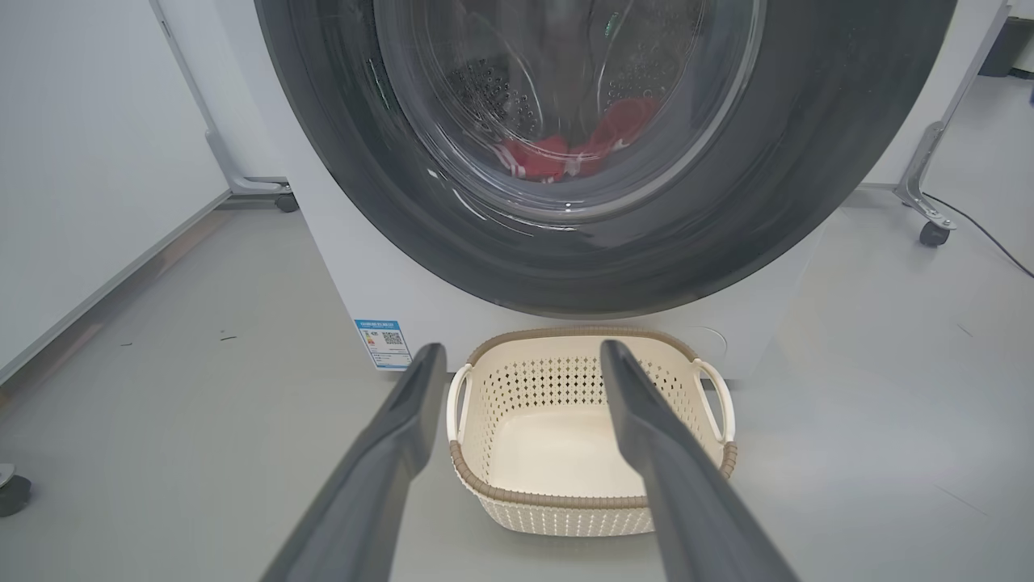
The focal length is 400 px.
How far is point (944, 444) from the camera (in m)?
0.49
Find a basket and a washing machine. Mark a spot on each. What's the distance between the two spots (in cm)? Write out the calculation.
Basket: at (544, 470), depth: about 49.0 cm
Washing machine: at (576, 162), depth: about 41.4 cm
Difference in the image plane: about 35.6 cm
Depth difference = 49.0 - 41.4 = 7.6 cm
Straight-line distance = sqrt(difference in the image plane^2 + depth difference^2) = sqrt(35.6^2 + 7.6^2) = 36.4 cm
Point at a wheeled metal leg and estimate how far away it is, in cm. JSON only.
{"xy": [935, 231], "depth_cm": 81.1}
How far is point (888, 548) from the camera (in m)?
0.41
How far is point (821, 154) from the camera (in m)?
0.31
